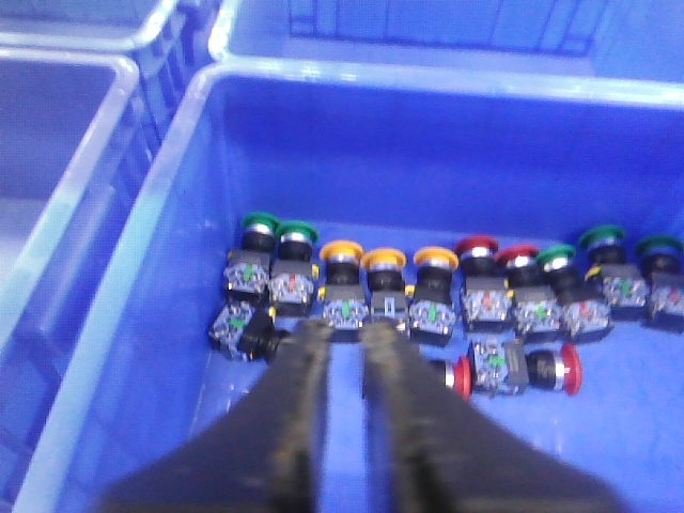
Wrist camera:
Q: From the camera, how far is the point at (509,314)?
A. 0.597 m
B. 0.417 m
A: B
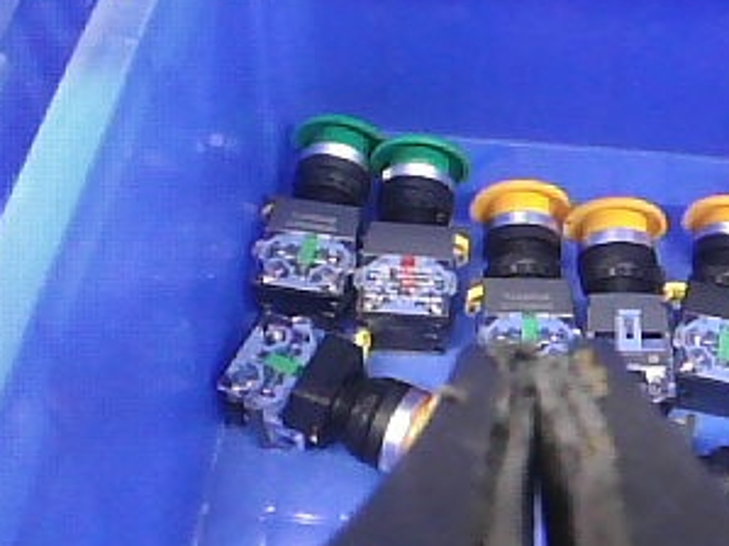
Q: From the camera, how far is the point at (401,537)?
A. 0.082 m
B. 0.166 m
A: A
